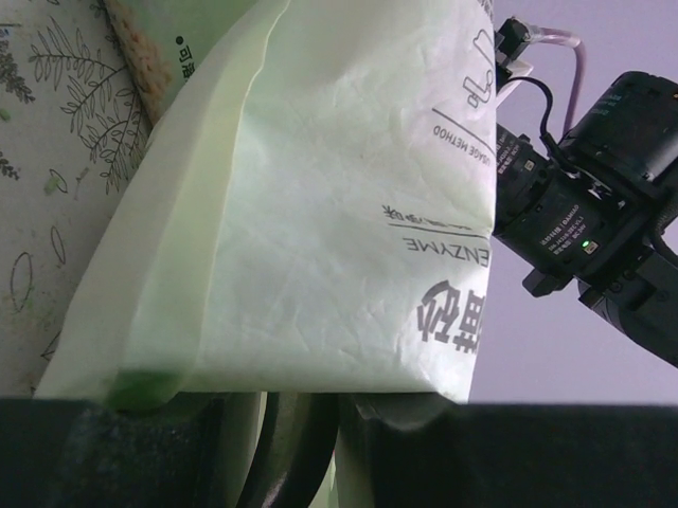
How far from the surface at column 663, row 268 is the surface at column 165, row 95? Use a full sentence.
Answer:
Measured point to point, the surface at column 165, row 95 and the surface at column 663, row 268 are 27.5cm apart.
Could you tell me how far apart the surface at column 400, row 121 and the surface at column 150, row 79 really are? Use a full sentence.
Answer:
A straight line from the surface at column 400, row 121 to the surface at column 150, row 79 would be 8.2cm long.
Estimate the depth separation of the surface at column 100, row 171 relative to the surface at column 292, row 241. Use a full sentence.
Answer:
Subtracting the depth of the surface at column 292, row 241 from that of the surface at column 100, row 171 gives 3.5cm.
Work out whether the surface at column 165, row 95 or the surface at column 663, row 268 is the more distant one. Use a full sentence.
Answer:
When the surface at column 165, row 95 and the surface at column 663, row 268 are compared by camera distance, the farther is the surface at column 663, row 268.
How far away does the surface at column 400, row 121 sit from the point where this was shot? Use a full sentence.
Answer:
Seen from the camera, the surface at column 400, row 121 lies at a depth of 9.8cm.
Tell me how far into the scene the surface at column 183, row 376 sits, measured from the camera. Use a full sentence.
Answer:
The surface at column 183, row 376 appears at a camera distance of 6.9cm.
